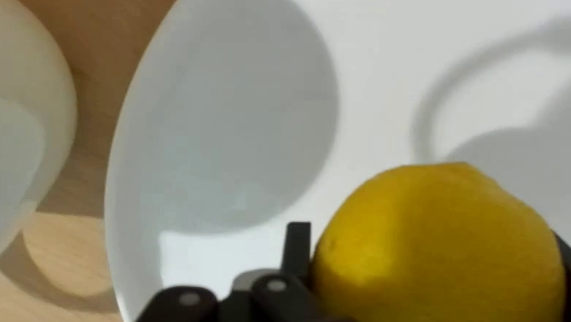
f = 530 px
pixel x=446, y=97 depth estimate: 0.200m.
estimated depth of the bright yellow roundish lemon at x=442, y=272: 0.122m.
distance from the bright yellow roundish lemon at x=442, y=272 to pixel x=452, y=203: 0.019m.
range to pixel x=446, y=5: 0.190m.
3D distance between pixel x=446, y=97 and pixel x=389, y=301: 0.104m.
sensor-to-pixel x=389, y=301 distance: 0.121m.
